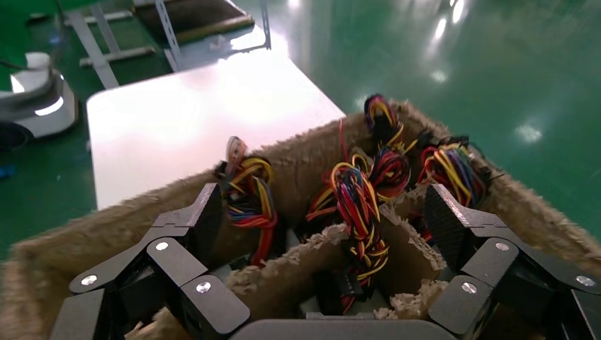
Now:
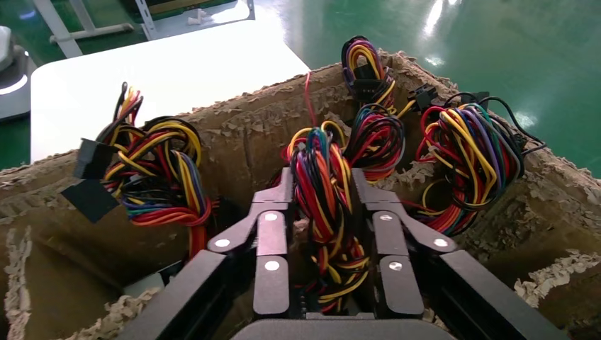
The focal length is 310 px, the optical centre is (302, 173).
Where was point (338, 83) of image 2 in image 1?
[361, 125]
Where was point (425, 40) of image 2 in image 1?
[429, 58]
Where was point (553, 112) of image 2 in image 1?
[553, 128]
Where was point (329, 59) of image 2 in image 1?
[338, 80]
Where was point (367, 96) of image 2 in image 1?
[383, 136]
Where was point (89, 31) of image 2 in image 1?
[115, 54]
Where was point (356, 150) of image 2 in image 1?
[377, 176]
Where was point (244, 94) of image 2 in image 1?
[297, 136]
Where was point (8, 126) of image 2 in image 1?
[42, 144]
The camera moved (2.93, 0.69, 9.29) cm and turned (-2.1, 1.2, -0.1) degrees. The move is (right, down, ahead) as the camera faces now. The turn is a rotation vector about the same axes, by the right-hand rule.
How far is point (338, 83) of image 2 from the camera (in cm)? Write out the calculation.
In image 1: (361, 125)
Lens distortion: small
With the camera's turn undone = (361, 125) rotated by (2.1, -1.2, 0.1) degrees = (355, 114)
Parallax in y = 114 − 83 = 31 px
Pixels from centre = 114 − 173 = -59 px
Depth = (focal length × move down − pixels from centre × move ahead) ÷ parallax = (310 × 0.69 − (-59) × 9.29) ÷ 31 = (213.9 − (-548.11)) ÷ 31 = 762.01 ÷ 31 = 24.6 cm
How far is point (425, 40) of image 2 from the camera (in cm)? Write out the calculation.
In image 1: (429, 58)
Lens distortion: small
With the camera's turn undone = (429, 58) rotated by (2.1, -1.2, 0.1) degrees = (423, 46)
Parallax in y = 46 − 40 = 6 px, too small to triangulate
Estimated depth ≈ 192.9 cm
